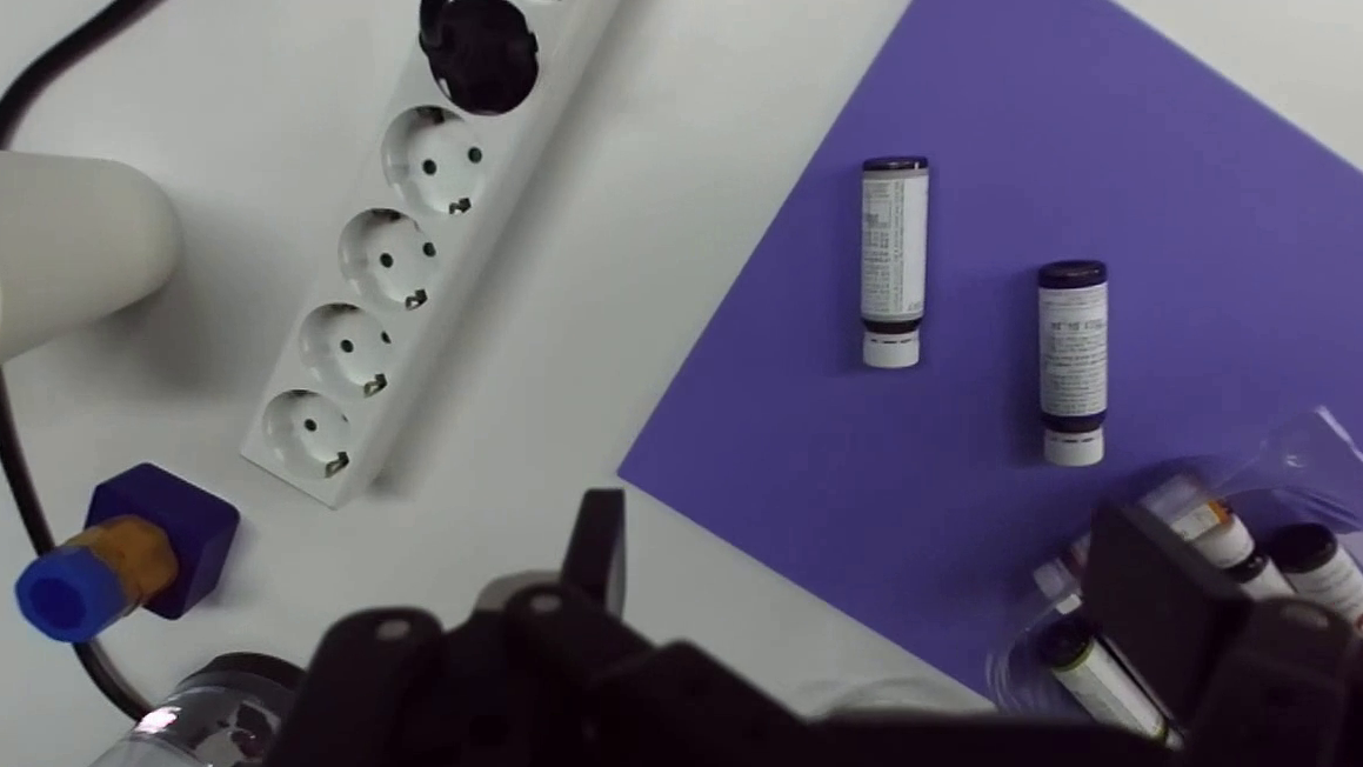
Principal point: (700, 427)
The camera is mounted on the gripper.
How many cm is the white power strip from the camera along each axis? The axes are x right, y down, z forward; give signed x, y, z. -> (-9.4, -10.1, 32.9)
Could you estimate the x, y, z coordinates of the blue-topped toy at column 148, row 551 relative to the camera? I'd like them in cm, and the axes are x right, y down, z forward. -> (-24.3, 5.5, 38.1)
